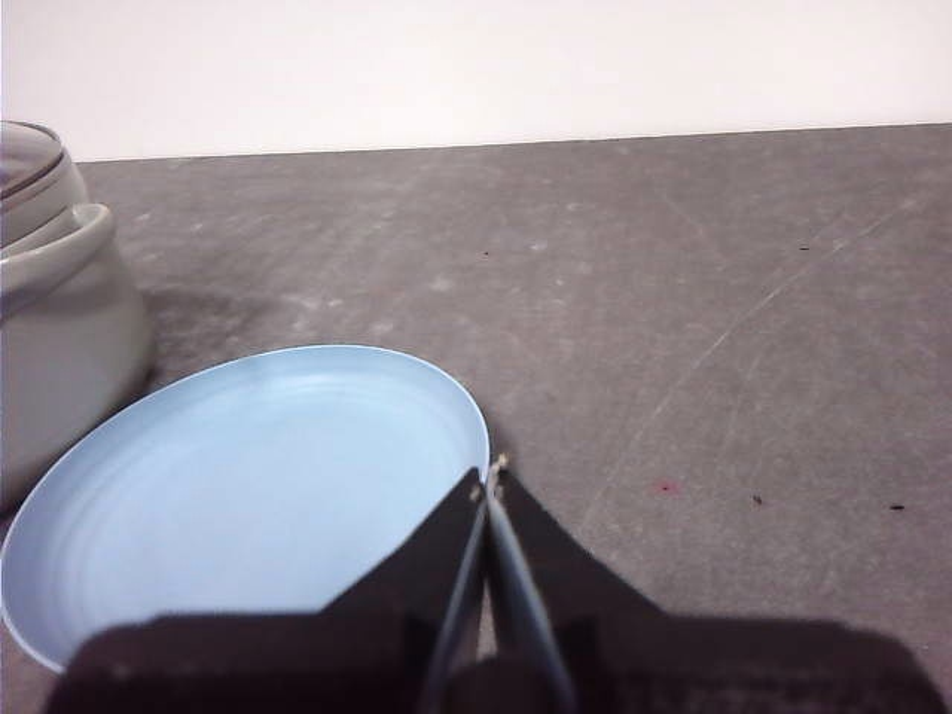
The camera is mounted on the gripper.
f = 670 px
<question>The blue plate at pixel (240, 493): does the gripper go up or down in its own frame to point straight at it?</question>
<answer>down</answer>
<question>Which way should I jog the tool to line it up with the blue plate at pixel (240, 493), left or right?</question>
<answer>left</answer>
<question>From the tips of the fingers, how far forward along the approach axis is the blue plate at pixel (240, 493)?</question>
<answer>15.3 cm</answer>
